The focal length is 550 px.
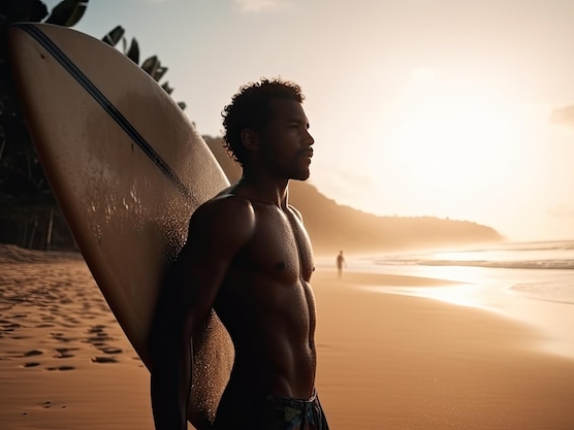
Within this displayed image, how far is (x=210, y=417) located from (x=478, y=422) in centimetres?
258

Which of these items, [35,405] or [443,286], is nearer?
[35,405]

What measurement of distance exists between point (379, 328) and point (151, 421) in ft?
17.5

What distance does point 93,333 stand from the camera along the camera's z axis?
586cm

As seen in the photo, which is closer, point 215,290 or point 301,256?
point 215,290

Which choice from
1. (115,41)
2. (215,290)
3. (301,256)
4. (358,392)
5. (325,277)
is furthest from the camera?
(325,277)

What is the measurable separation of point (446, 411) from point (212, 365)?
8.79 ft

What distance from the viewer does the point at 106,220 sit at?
1.39 m

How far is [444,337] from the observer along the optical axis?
24.2 feet

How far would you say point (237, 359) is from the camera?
1.45 m

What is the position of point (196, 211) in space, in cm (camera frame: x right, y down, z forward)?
(-23, -1, 139)

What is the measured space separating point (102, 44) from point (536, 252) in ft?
128

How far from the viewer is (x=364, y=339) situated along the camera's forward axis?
23.0 ft

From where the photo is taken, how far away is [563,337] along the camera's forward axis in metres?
7.65

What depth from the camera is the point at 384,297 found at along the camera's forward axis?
45.9ft

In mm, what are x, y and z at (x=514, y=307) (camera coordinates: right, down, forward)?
(4706, 1922, 11324)

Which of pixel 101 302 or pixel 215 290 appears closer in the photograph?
pixel 215 290

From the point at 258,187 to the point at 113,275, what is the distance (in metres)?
0.46

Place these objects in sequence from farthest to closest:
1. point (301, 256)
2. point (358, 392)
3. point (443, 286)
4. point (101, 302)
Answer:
point (443, 286) > point (101, 302) > point (358, 392) > point (301, 256)

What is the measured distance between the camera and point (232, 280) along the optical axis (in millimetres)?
1411

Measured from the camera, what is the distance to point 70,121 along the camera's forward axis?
52.7 inches

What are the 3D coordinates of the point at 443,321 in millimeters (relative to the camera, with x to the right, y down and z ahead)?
(2643, 1798, 9250)

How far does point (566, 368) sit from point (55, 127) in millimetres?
5840
